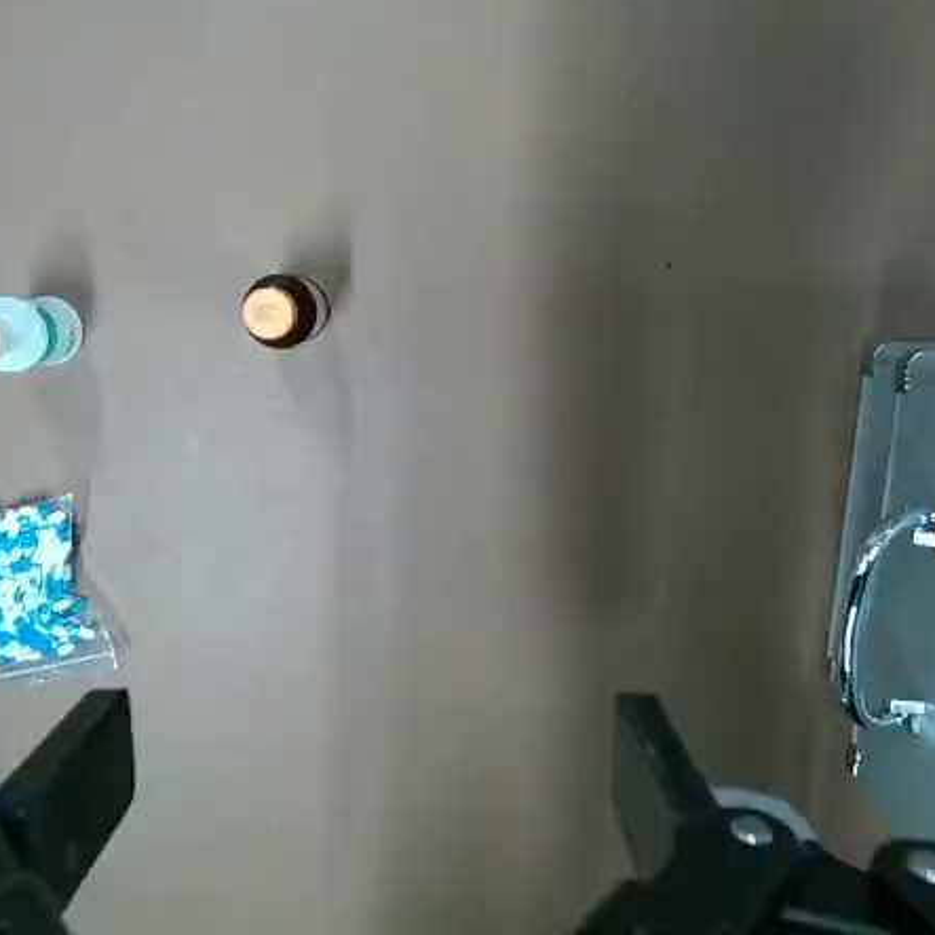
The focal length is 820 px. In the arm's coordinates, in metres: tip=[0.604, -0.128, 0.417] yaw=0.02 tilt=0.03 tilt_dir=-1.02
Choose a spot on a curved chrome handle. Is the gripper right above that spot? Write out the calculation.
Curved chrome handle: pixel (927, 524)
Going straight down, the gripper lands at: (411, 423)
Offset right in the picture ~ 0.247 m
Offset up in the picture ~ -0.024 m
Picture right, in the arm's axes = (cos(yaw), sin(yaw)) = (cos(0.02), sin(0.02)) = (1.000, 0.020)
Picture up, in the arm's axes = (-sin(yaw), cos(yaw)) = (-0.020, 1.000)
Move = offset right * picture right + offset up * picture up = 0.247 * (1.000, 0.020) + (-0.024) * (-0.020, 1.000) = (0.247, -0.019) m
Target = tip + move = (0.604, -0.128) + (0.247, -0.019) = (0.851, -0.147) m
Distance to move = sqrt(0.247**2 + (-0.019)**2) = 0.248 m
Lined up (within 0.02 m)? 0.248 >= 0.02, so no
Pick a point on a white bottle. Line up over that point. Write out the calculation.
White bottle: pixel (7, 334)
Going straight down, the gripper lands at: (411, 423)
Offset right in the picture ~ -0.234 m
Offset up in the picture ~ 0.065 m
Picture right, in the arm's axes = (cos(yaw), sin(yaw)) = (cos(0.02), sin(0.02)) = (1.000, 0.020)
Picture up, in the arm's axes = (-sin(yaw), cos(yaw)) = (-0.020, 1.000)
Move = offset right * picture right + offset up * picture up = -0.234 * (1.000, 0.020) + 0.065 * (-0.020, 1.000) = (-0.235, 0.060) m
Target = tip + move = (0.604, -0.128) + (-0.235, 0.060) = (0.369, -0.068) m
Distance to move = sqrt((-0.235)**2 + 0.060**2) = 0.243 m
Already lined up (within 0.02 m)? 0.243 >= 0.02, so no
